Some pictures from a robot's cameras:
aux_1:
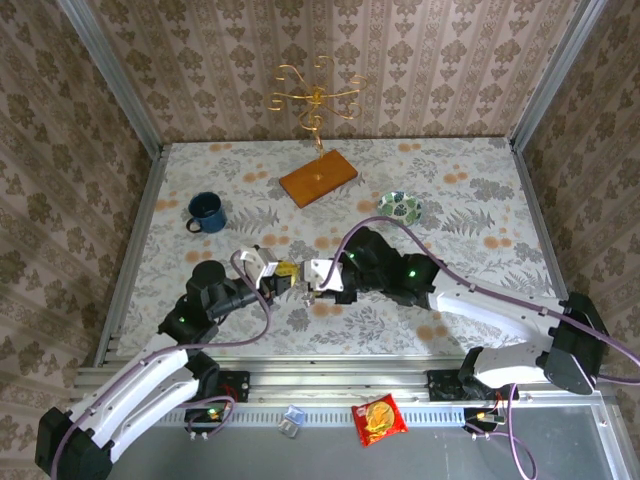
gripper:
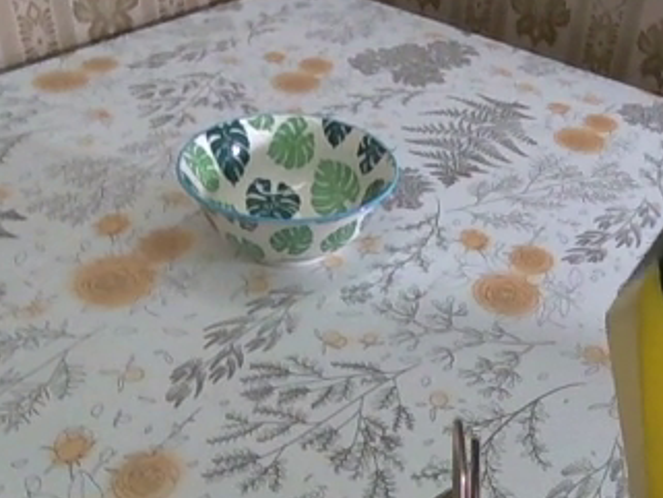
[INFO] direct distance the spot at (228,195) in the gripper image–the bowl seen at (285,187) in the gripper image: 1.5 inches
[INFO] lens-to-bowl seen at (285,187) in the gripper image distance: 20.5 inches
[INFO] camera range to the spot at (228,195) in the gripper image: 19.8 inches
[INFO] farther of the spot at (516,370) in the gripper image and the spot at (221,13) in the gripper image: the spot at (221,13) in the gripper image
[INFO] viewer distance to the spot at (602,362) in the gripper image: 16.3 inches
